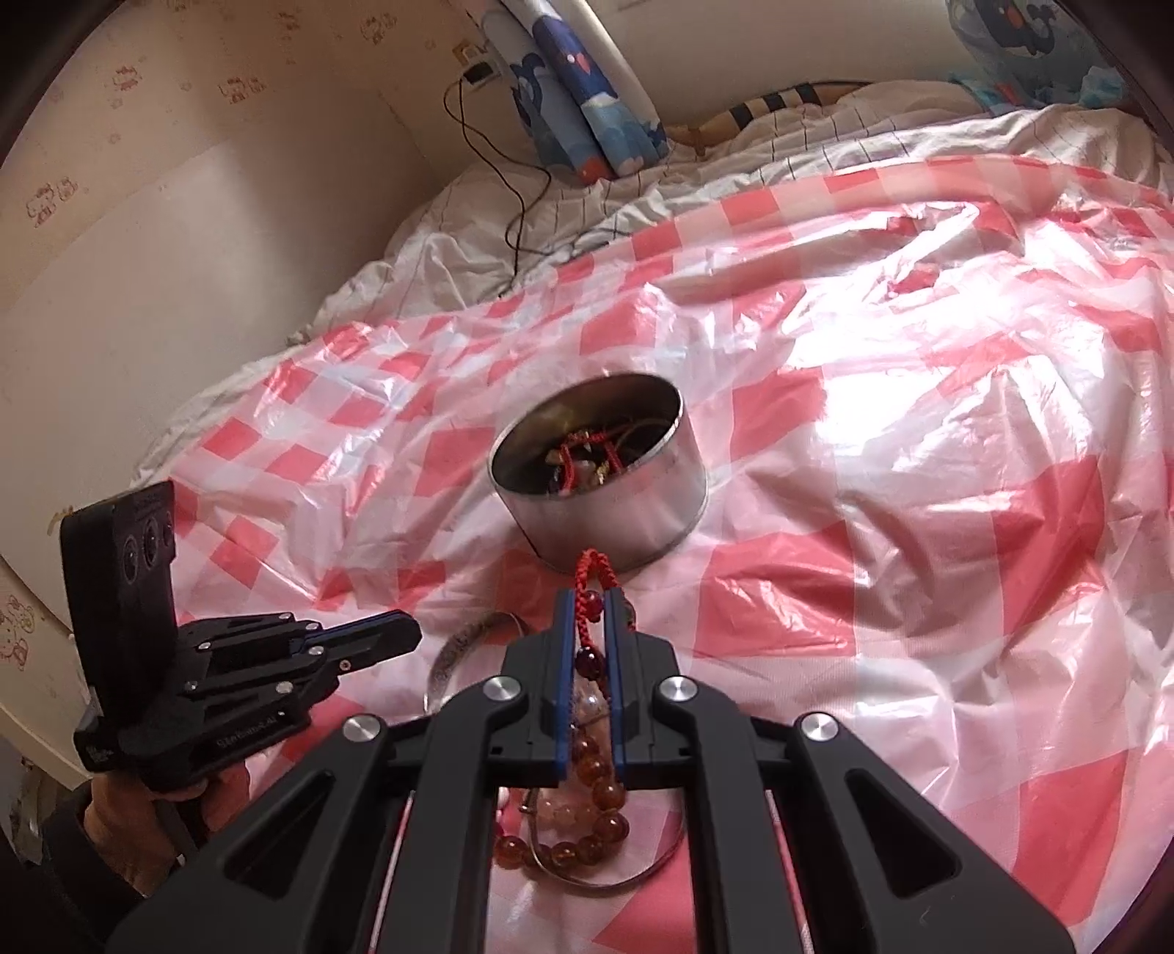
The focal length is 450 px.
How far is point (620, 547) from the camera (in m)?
0.194
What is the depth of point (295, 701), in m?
0.125
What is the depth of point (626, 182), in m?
0.648
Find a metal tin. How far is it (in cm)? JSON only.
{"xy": [633, 518], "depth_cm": 18.7}
